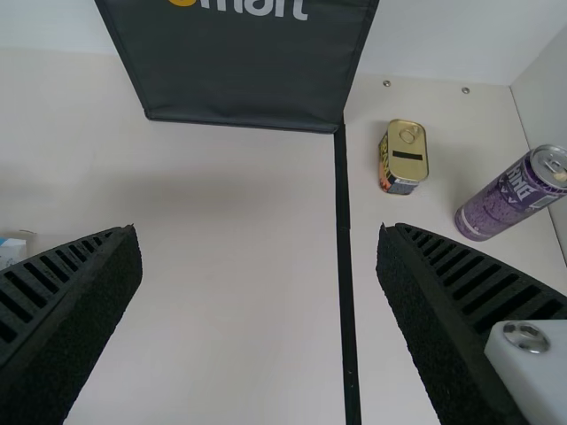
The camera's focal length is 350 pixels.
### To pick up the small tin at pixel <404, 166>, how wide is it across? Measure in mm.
63 mm

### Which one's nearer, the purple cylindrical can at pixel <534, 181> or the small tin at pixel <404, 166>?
the purple cylindrical can

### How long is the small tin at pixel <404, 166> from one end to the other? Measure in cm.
10.8 cm

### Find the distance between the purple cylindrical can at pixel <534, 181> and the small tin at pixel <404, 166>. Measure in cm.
15.4 cm

